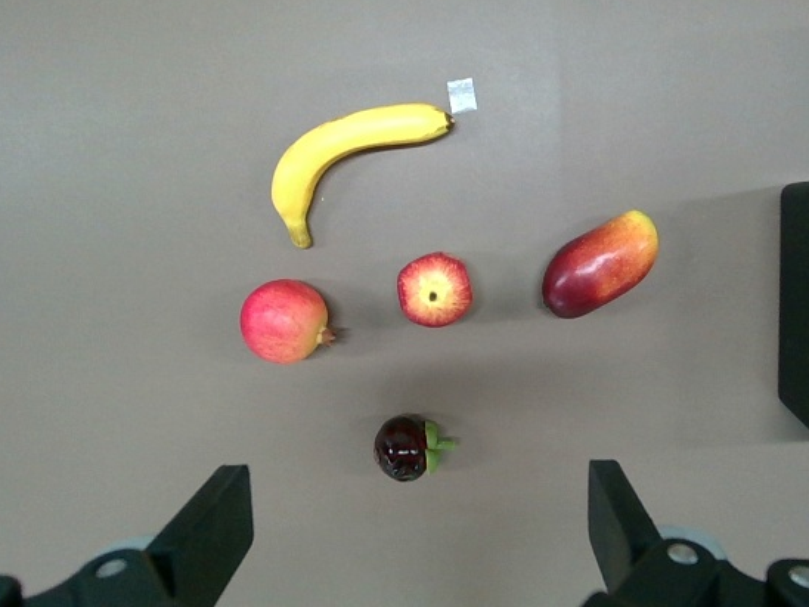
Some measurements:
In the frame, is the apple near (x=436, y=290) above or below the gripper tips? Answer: Above.
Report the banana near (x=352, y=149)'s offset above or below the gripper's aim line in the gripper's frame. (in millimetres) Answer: 130 up
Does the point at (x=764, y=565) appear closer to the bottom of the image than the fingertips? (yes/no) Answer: Yes.
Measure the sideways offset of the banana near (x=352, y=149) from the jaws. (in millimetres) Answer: 88 to the left
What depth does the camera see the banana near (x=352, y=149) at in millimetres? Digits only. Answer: 521
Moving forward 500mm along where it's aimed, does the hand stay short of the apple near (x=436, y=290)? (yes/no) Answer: No.
